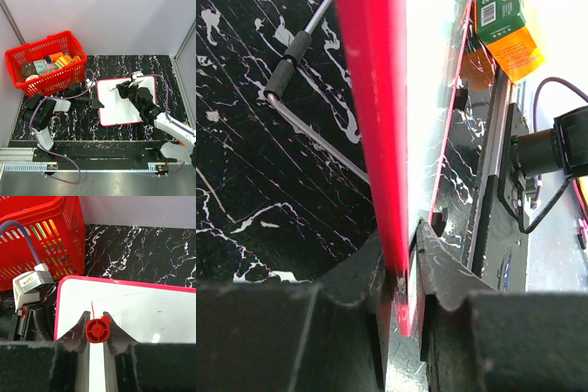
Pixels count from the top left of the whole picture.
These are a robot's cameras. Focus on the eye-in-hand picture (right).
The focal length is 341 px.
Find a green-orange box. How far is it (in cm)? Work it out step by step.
Position in the image: (506, 26)
Edges: (483, 40), (526, 26)
Size in pixels = √((526 - 483)² + (40 - 26)²) = 45 px
Actual size ≈ 6.2 cm
Depth = focal length × actual size / size in pixels = 341 × 6.2 / 45 = 47.0 cm
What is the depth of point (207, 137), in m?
0.172
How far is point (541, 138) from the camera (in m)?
0.479
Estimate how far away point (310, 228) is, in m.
0.212
